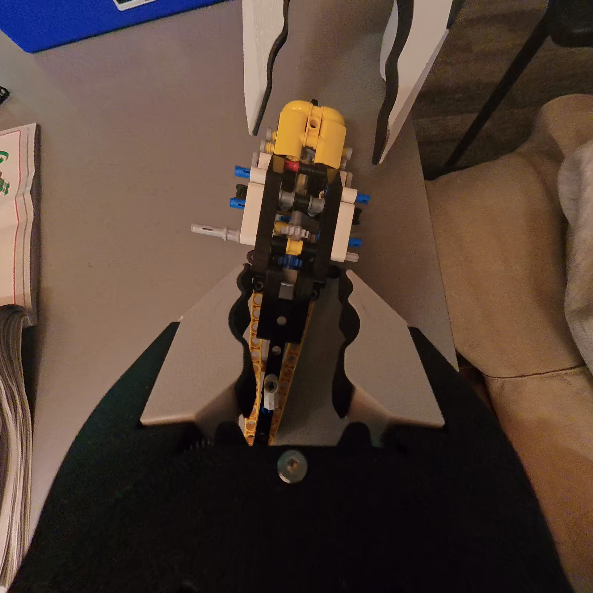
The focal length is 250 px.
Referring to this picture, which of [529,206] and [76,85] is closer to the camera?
[529,206]

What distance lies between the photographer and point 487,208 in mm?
221

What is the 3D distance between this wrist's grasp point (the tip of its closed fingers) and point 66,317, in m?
0.18

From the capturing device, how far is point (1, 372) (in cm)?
16.7

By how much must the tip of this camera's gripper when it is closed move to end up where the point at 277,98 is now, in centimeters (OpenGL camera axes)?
(-1.7, 16.0, -6.7)

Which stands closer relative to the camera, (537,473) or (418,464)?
(418,464)

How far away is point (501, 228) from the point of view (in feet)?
0.70

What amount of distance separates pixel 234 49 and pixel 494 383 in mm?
369

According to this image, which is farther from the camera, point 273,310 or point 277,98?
point 277,98

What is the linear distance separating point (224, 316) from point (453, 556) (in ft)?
0.28

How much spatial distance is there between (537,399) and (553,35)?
0.30m

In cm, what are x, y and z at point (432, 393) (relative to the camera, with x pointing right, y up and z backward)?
(3.8, -2.7, -6.9)

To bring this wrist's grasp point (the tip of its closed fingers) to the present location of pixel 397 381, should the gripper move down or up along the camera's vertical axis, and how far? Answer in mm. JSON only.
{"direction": "down", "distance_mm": 39}

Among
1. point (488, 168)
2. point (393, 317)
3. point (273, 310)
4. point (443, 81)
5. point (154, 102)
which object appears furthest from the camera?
point (443, 81)

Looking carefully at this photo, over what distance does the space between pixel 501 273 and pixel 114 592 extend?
0.856 feet

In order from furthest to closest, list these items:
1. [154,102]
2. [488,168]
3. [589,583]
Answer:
1. [488,168]
2. [154,102]
3. [589,583]

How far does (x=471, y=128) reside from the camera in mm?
658

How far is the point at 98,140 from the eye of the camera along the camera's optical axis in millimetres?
227

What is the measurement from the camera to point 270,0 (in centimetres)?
11.5

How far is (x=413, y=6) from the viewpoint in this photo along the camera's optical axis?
0.385 feet

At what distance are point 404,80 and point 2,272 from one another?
318mm

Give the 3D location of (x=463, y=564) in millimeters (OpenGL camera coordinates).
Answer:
(26, -42, -39)

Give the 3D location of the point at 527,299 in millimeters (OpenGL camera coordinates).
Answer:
(176, -2, -190)

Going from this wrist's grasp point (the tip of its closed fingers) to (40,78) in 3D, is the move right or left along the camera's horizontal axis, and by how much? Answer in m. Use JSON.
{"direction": "left", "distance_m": 0.257}

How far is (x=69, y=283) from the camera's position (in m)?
0.20

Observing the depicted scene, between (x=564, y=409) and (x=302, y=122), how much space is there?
248 mm

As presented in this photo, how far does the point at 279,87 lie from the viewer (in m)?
0.22
